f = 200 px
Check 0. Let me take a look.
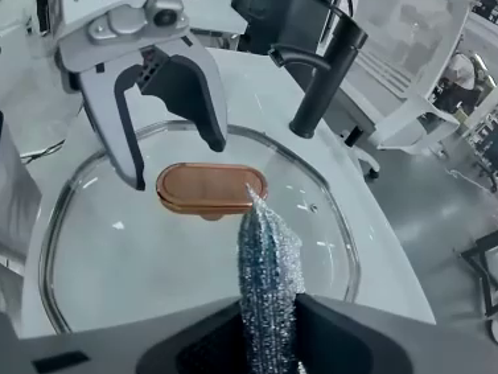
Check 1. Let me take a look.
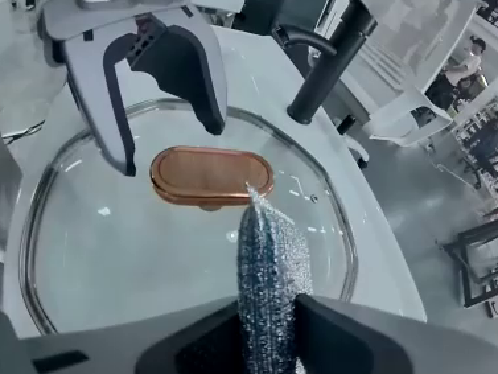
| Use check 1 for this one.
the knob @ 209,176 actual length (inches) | 2.9 |
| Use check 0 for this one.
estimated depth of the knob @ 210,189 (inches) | 4.9 |
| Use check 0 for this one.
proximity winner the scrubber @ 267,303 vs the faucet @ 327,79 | scrubber |
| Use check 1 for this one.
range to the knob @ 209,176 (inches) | 4.4 |
